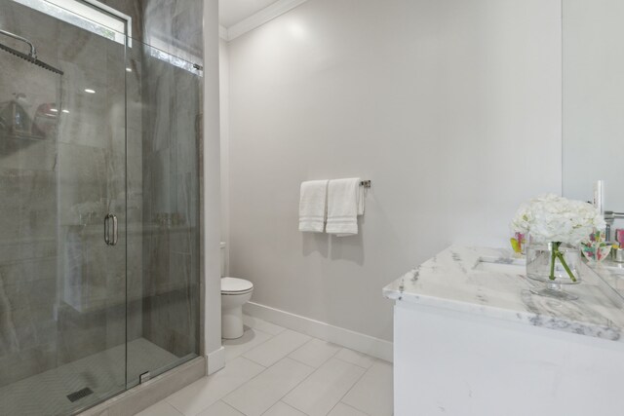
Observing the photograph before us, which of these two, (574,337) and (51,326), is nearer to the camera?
(574,337)

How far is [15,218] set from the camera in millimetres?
1580

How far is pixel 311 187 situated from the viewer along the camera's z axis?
2252 millimetres

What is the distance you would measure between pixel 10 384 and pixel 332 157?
2.30 m

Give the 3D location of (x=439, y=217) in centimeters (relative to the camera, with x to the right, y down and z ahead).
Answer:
(79, 6, 179)

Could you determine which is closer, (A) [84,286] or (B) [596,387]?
(B) [596,387]

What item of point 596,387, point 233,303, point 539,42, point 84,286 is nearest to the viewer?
point 596,387

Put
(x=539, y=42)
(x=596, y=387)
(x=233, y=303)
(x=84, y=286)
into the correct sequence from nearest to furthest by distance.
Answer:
(x=596, y=387) < (x=539, y=42) < (x=84, y=286) < (x=233, y=303)

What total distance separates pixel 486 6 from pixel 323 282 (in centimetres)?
205

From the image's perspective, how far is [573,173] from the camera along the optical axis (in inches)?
48.3

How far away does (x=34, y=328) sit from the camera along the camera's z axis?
5.40 ft

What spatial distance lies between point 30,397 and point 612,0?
9.37ft

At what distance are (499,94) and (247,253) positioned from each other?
232 centimetres

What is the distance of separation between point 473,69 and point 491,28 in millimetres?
220

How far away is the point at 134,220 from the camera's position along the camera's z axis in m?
1.89

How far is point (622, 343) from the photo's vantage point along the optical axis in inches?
24.8

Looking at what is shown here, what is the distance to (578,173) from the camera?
3.83 feet

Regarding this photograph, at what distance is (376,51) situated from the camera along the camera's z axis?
2.01m

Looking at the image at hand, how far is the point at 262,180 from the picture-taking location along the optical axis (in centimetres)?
267

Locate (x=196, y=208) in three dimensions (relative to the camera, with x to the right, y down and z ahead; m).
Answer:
(-0.75, 0.01, 1.89)

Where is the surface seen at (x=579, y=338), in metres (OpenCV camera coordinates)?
(0.62, 0.30, 0.67)

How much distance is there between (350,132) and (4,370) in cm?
245

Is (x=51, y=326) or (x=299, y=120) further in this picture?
(x=299, y=120)
